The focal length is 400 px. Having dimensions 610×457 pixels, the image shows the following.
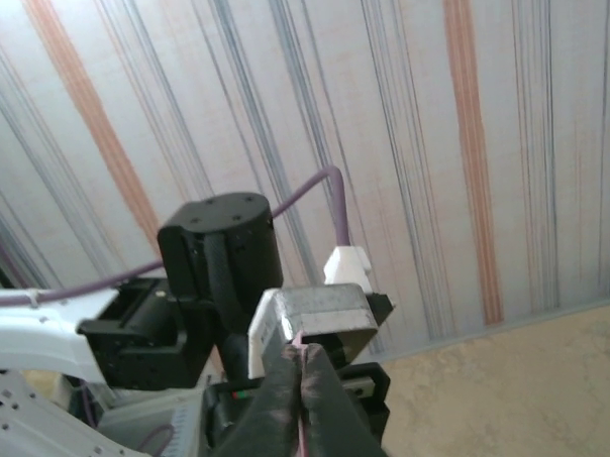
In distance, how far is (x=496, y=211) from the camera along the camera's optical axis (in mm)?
655

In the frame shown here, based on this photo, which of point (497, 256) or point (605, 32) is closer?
point (605, 32)

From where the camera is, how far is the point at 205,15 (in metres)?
0.519

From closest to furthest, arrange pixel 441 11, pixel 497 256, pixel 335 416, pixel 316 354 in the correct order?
pixel 335 416 < pixel 316 354 < pixel 441 11 < pixel 497 256

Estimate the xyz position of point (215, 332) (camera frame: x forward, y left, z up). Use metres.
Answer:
(0.267, 0.060, -0.070)

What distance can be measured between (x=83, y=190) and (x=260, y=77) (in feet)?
1.072

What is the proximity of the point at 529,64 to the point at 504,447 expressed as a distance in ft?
1.692

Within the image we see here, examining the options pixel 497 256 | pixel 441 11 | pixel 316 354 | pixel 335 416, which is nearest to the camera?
pixel 335 416

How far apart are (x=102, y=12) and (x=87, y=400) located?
2.165 feet

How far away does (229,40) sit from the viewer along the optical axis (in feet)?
1.750

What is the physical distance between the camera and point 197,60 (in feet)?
1.776

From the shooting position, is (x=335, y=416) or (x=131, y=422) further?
(x=131, y=422)

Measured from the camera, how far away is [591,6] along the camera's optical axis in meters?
0.534

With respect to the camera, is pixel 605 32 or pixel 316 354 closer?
pixel 316 354

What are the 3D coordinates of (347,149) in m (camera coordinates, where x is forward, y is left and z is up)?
(0.604, -0.065, 0.119)

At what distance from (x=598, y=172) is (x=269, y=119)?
0.523m

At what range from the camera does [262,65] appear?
0.548m

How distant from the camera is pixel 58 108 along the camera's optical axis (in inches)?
22.04

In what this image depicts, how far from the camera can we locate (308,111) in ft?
1.895

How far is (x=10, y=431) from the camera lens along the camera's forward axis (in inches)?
13.86

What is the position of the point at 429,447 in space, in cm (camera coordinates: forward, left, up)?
(52.6, -16.6, -29.1)

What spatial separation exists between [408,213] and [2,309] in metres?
0.540

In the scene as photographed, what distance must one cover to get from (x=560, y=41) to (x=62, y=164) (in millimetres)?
739
